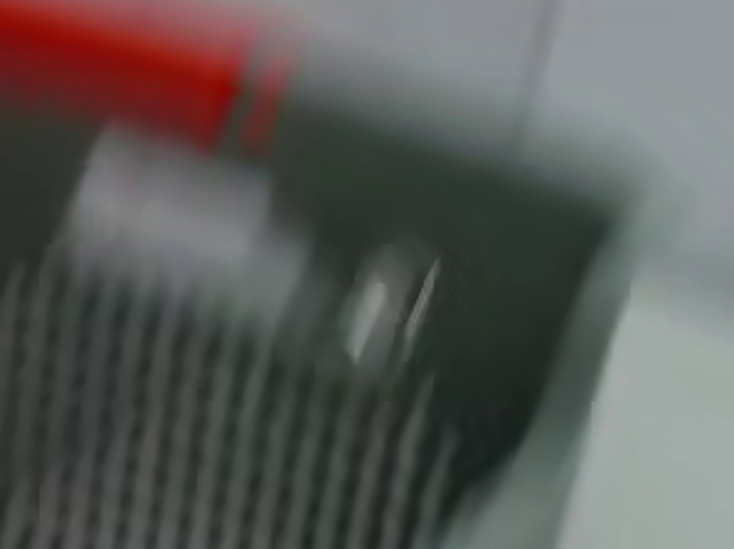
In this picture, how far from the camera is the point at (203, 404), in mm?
Approximately 431 mm.
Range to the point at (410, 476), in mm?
Maybe 404 mm.
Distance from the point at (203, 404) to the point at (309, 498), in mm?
approx 41 mm
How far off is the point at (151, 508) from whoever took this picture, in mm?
Roughly 448 mm.
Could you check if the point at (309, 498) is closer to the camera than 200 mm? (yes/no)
no
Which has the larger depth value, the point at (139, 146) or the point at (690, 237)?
The point at (690, 237), by depth.
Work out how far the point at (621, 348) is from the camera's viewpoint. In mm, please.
Estimated at 766 mm.
